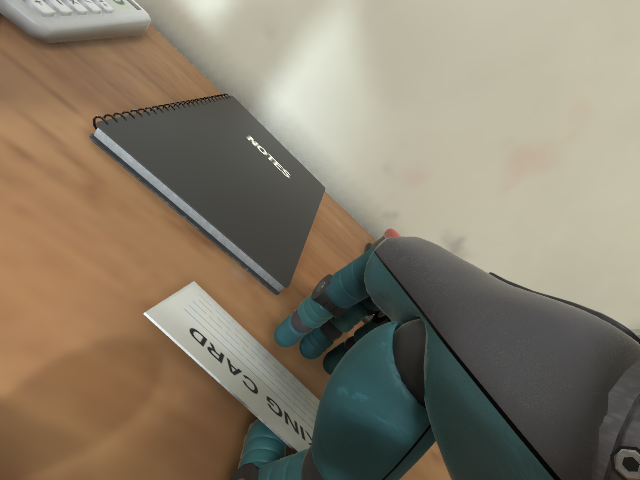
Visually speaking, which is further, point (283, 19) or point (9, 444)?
point (283, 19)

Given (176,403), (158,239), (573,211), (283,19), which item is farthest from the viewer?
(573,211)

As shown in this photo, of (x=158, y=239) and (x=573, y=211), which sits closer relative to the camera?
(x=158, y=239)

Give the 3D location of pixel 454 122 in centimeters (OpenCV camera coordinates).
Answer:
(15.9, -13.9, 38.9)

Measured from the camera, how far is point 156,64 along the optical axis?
309mm

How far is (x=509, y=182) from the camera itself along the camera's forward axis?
41.7 centimetres

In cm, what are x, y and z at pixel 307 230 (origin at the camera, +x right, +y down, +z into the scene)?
(-1.1, -0.9, 29.4)

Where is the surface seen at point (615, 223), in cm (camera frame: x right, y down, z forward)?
(38.7, -2.2, 43.0)

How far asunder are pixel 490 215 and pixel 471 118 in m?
0.13

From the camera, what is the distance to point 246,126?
1.121ft

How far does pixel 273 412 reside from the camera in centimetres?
12.5

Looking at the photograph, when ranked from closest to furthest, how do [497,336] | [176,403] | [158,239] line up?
[497,336] → [176,403] → [158,239]

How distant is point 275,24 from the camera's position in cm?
35.8

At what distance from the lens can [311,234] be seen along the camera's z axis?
0.32 meters

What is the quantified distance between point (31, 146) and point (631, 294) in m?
0.69

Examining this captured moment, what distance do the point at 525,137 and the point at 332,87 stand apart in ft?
0.77

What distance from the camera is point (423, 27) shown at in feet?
1.14

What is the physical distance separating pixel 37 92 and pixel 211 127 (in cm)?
11.9

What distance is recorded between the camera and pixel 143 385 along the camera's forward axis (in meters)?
0.13

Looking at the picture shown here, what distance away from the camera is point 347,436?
80mm

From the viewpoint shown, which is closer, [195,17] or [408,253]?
[408,253]

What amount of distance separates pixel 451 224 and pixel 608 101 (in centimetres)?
21.0

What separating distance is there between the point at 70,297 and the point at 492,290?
150 mm
